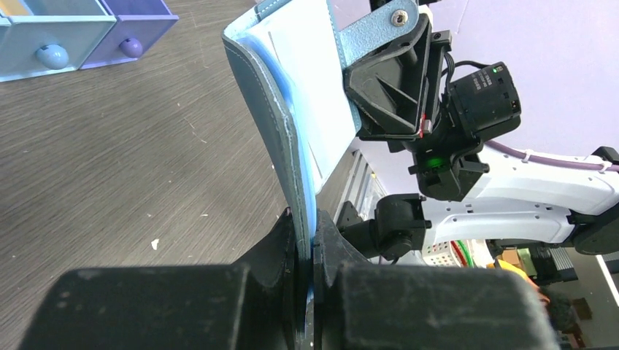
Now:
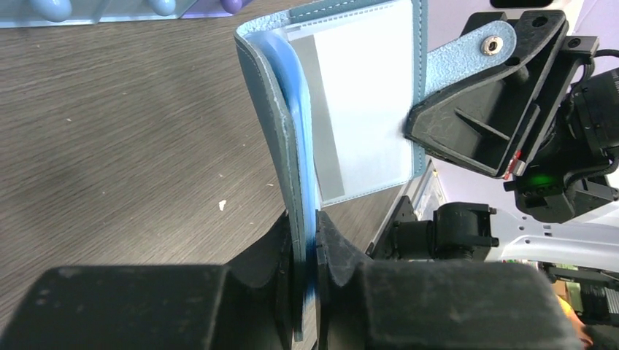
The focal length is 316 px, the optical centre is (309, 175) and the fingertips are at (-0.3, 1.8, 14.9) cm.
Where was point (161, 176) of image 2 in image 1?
[81, 227]
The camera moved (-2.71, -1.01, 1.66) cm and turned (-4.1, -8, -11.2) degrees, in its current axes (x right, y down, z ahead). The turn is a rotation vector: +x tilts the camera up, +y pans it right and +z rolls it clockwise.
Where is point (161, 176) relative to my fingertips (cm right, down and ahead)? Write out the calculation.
Match in image 1: (81, 227)
Lens distortion: small, but the point shifts too little to triangulate reliably
Depth by eye ≈ 25.1 cm
Right of the camera = (x - centre x) * depth / focal length = (161 - 309) * 25.1 / 316 = -11.8 cm
Down from the camera = (y - centre y) * depth / focal length = (176 - 175) * 25.1 / 316 = 0.1 cm
From the fingertips = (right, down, depth) - fingertips = (-11.8, 0.1, 25.1) - (-0.3, 1.8, 14.9) = (-11.5, -1.7, 10.2) cm
Is that point where the fingertips would close? no
